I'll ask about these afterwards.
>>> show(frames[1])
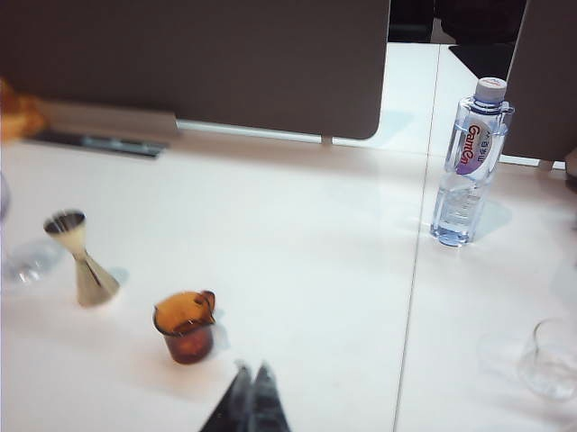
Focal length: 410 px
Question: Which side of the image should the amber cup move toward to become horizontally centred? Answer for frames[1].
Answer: right

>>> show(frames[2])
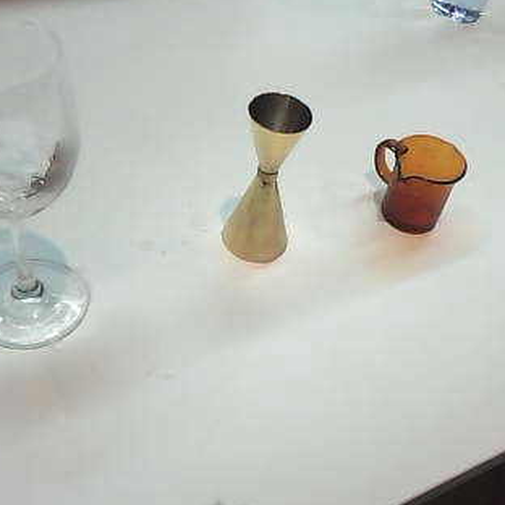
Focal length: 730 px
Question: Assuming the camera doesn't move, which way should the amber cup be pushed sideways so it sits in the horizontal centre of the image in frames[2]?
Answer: left

